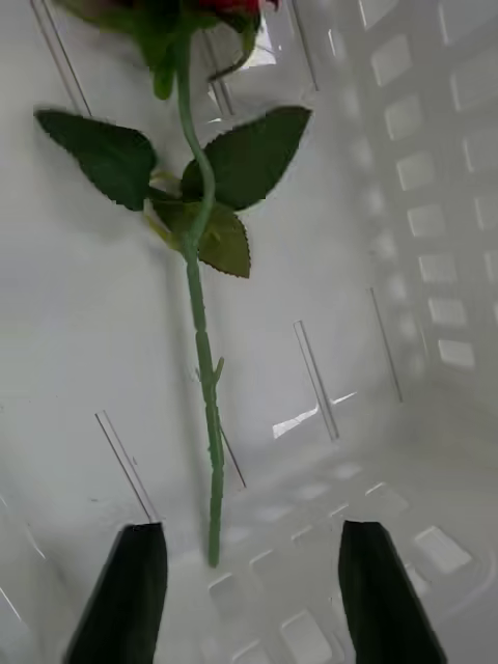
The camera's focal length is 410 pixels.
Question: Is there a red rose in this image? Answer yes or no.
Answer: Yes

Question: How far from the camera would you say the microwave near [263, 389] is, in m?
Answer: Not found

